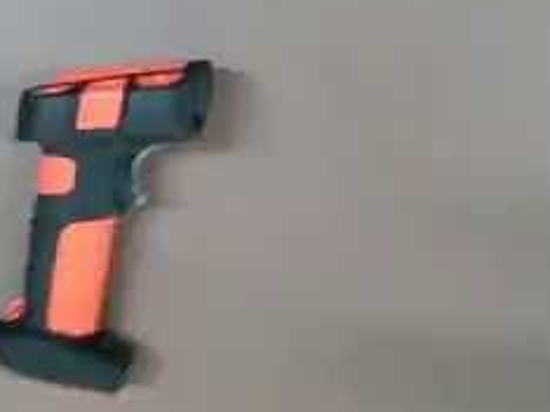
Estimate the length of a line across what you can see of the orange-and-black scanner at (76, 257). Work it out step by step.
Physical span ~ 17.5 cm
Opposite edges: (46, 380), (124, 67)
Span in the image = sqrt((124 - 46)**2 + (380 - 67)**2) = 323 px
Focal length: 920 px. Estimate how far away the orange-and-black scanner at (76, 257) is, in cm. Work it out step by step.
Distance = focal length * physical span / span in the image = 920 * 17.5 / 323 = 49.8 cm
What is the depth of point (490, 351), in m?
0.529
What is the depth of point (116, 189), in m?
0.487
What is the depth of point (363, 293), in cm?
53.0
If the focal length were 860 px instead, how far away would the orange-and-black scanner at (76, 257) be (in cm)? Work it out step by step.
Distance = focal length * physical span / span in the image = 860 * 17.5 / 323 = 46.6 cm
